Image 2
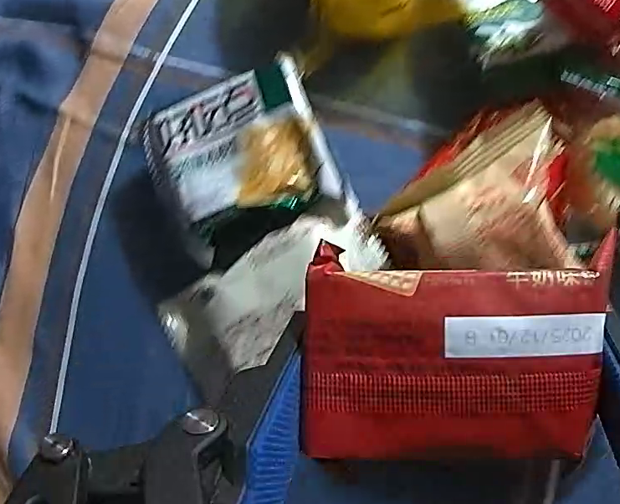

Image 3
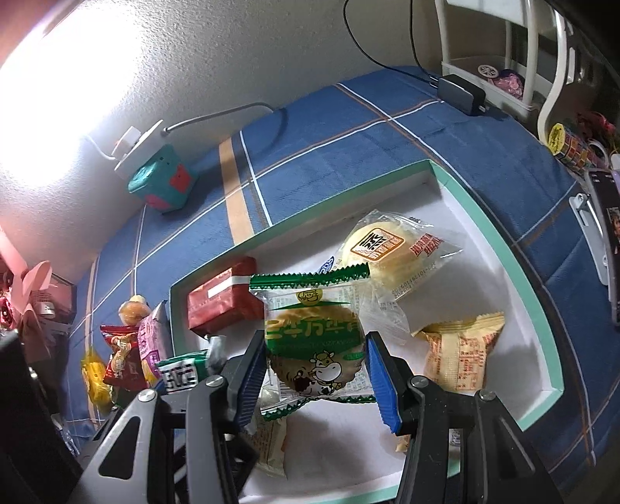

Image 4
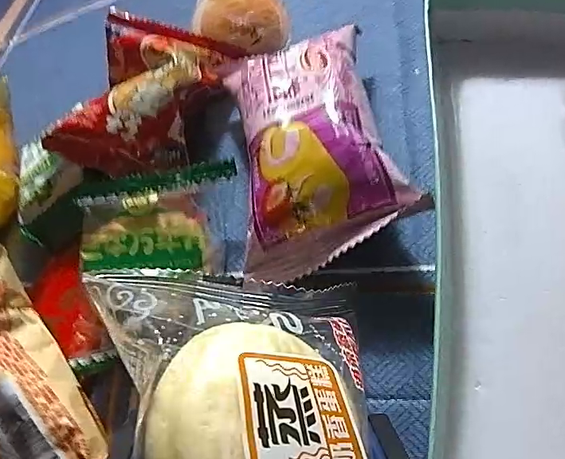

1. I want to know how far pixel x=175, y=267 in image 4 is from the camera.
Measured from the camera, pixel x=175, y=267 in image 4 is 6.5 inches away.
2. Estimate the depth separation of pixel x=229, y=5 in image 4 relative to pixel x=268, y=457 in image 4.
From the viewpoint, pixel x=229, y=5 in image 4 is farther than pixel x=268, y=457 in image 4 by approximately 4.6 inches.
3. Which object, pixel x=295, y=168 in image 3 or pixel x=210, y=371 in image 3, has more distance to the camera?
Out of pixel x=295, y=168 in image 3 and pixel x=210, y=371 in image 3, the one further from the camera is pixel x=295, y=168 in image 3.
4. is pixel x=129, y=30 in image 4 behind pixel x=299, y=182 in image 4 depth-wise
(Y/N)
Y.
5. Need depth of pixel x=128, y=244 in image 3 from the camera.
Seen from the camera, pixel x=128, y=244 in image 3 lies at a depth of 13.7 inches.
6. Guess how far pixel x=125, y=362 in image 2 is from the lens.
The distance between the lens and pixel x=125, y=362 in image 2 is 7.9 inches.
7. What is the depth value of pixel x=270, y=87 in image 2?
Along the camera's viewing axis, pixel x=270, y=87 in image 2 is 7.2 inches out.
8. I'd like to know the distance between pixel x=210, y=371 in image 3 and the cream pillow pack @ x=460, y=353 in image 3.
From pixel x=210, y=371 in image 3 to the cream pillow pack @ x=460, y=353 in image 3 it is 5.9 inches.
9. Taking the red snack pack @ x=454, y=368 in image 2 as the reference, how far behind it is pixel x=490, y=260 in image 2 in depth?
Subtracting the depth of the red snack pack @ x=454, y=368 in image 2 from that of pixel x=490, y=260 in image 2 gives 1.6 inches.
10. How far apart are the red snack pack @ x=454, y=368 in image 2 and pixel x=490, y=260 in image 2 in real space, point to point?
The actual distance between the red snack pack @ x=454, y=368 in image 2 and pixel x=490, y=260 in image 2 is close to 2.0 inches.
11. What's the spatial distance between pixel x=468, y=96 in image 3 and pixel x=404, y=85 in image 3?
The distance separating pixel x=468, y=96 in image 3 and pixel x=404, y=85 in image 3 is roughly 5.1 inches.
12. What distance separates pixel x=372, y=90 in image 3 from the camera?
The distance between the camera and pixel x=372, y=90 in image 3 comes out to 11.9 inches.
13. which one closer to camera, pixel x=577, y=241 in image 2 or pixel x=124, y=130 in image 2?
Between pixel x=124, y=130 in image 2 and pixel x=577, y=241 in image 2, the nearer to the camera turns out to be pixel x=577, y=241 in image 2.
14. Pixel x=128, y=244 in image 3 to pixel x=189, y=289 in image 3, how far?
The actual distance between pixel x=128, y=244 in image 3 and pixel x=189, y=289 in image 3 is close to 10.4 inches.
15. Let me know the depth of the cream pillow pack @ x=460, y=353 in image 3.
The camera is separated from the cream pillow pack @ x=460, y=353 in image 3 by 4.5 inches.
